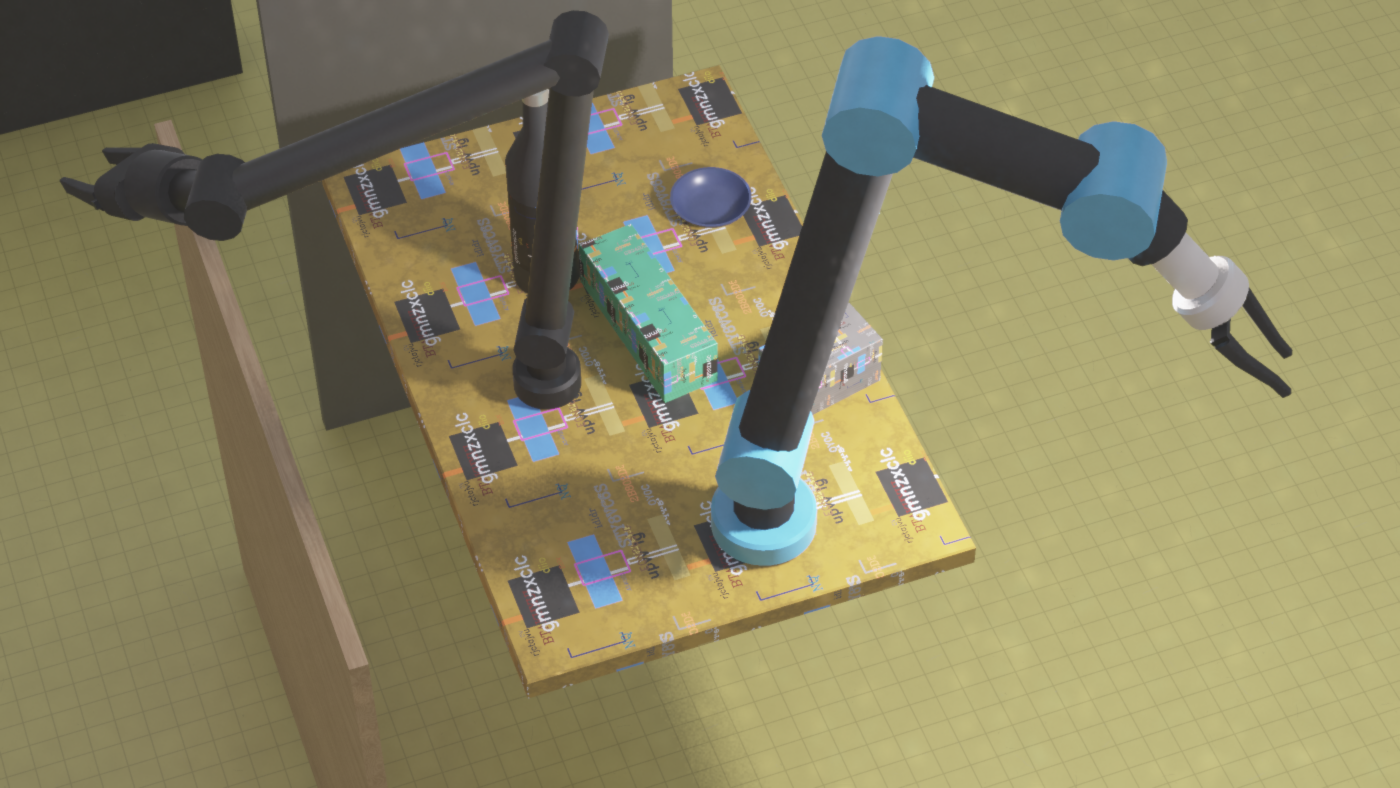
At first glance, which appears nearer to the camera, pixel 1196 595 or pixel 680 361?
pixel 680 361

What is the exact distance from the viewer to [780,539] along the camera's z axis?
3267 millimetres

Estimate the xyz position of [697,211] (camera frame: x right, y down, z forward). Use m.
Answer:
(-0.003, -0.213, 3.614)

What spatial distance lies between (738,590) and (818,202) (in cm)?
54.5

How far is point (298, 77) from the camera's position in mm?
3827

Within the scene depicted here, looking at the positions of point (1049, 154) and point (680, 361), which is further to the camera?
point (680, 361)

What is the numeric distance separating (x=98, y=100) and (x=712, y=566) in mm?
1832

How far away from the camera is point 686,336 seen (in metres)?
3.409

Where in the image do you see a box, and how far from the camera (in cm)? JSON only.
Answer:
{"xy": [648, 313], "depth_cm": 343.1}

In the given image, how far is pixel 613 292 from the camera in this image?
3452 mm

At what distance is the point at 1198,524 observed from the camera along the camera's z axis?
13.868 feet

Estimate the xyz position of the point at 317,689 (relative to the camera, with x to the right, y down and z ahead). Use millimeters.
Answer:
(-434, 336, 3512)

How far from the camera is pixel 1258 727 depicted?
401.5cm

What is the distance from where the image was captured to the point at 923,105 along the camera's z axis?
9.117 ft

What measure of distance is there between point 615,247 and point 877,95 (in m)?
0.788

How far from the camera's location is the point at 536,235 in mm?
3243

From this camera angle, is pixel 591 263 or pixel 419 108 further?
pixel 591 263

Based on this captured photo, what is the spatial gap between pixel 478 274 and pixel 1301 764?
1269 millimetres
